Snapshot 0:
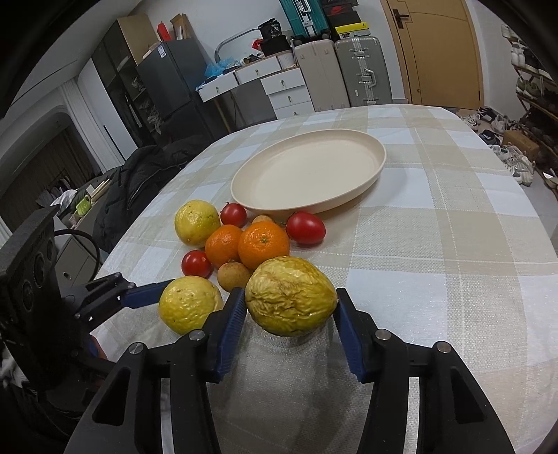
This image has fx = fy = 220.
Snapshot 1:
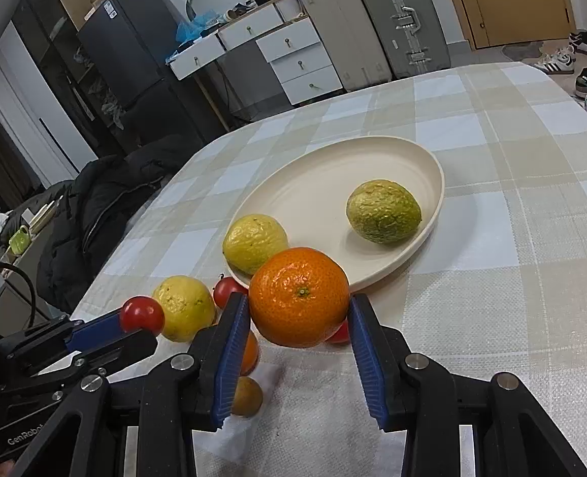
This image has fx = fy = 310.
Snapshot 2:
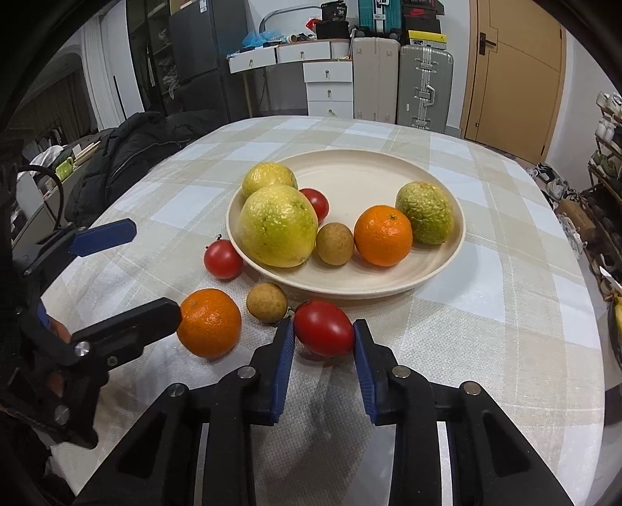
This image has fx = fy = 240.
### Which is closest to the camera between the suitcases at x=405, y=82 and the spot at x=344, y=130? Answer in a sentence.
The spot at x=344, y=130 is closer.

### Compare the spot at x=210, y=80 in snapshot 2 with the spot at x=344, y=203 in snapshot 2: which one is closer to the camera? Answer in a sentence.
The spot at x=344, y=203 in snapshot 2 is nearer the lens.

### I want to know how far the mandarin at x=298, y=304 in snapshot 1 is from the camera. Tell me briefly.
About 11.0 centimetres from the camera.

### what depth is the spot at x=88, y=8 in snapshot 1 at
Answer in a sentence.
The spot at x=88, y=8 in snapshot 1 sits about 154.9 centimetres away.

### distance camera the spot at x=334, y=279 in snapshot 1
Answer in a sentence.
The spot at x=334, y=279 in snapshot 1 sits about 11.6 centimetres away.

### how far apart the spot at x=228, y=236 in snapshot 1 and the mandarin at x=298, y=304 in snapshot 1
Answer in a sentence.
That's roughly 13.9 centimetres.

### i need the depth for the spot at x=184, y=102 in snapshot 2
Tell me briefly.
Estimated at 156.9 centimetres.

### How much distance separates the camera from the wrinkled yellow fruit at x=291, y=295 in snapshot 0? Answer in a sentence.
I'd estimate 9.7 centimetres.

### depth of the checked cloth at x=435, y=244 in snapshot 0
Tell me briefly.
Looks like 14.3 centimetres.

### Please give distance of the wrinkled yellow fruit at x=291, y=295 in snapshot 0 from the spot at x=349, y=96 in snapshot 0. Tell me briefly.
Around 177.1 centimetres.

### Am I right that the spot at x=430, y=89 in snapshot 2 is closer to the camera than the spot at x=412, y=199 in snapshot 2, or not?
no

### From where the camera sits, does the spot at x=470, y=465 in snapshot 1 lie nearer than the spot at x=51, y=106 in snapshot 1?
yes

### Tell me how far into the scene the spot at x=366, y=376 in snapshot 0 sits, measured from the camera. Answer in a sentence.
Its depth is about 6.2 centimetres.

